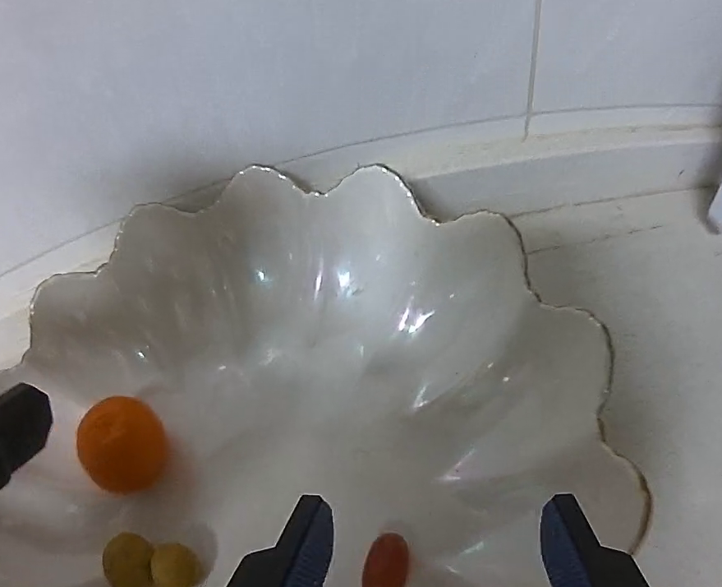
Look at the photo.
distance camera to pixel column 264, row 395 (centimeters) = 24.3
depth at pixel column 126, row 368 (centimeters) = 24.7
foreground pick, pixel column 49, row 265 vs pixel column 269, row 469 = pixel column 269, row 469
shallower of pixel column 448, row 487 and pixel column 278, row 567 = pixel column 278, row 567
depth of pixel column 519, row 152 (centimeters) = 26.9
true distance pixel column 519, row 152 to pixel column 269, row 469 (centimeters) = 21.2
